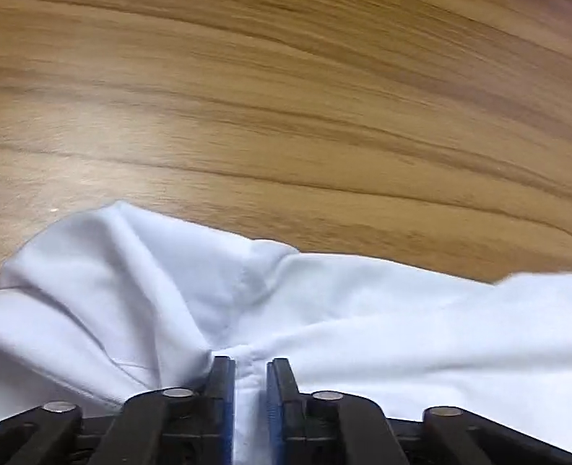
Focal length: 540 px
Given the shirt near (471, 351) and the spot at pixel (84, 442), the farther one from the lens is the shirt near (471, 351).
Of the spot at pixel (488, 96) and the spot at pixel (371, 141), the more remote from the camera is the spot at pixel (488, 96).
In camera coordinates, the spot at pixel (136, 29) has a depth of 21.9 cm.
